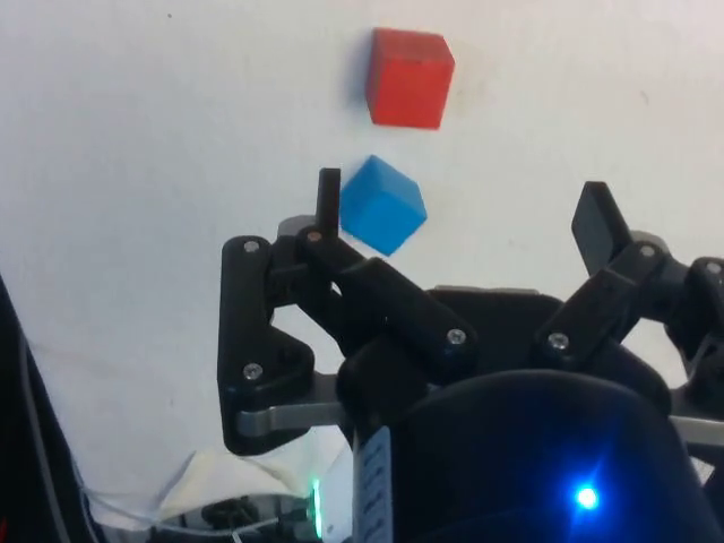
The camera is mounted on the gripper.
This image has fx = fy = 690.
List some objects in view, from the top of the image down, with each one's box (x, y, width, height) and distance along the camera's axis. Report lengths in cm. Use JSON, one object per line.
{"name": "red cube", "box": [367, 28, 88, 101], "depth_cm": 46.0}
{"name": "blue cube", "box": [339, 155, 87, 101], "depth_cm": 52.7}

